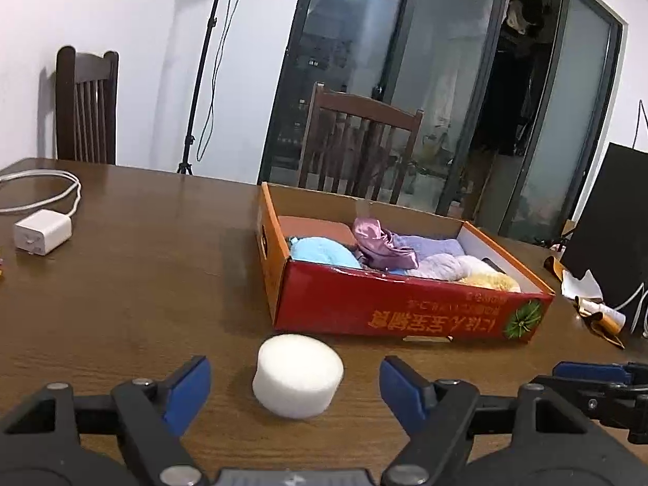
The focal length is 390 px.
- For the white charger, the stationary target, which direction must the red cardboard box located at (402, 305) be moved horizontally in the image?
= left
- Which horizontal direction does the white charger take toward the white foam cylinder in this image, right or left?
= right
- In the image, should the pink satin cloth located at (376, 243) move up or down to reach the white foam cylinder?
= down
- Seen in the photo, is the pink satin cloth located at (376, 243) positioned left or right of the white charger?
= right
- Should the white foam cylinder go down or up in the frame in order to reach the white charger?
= up
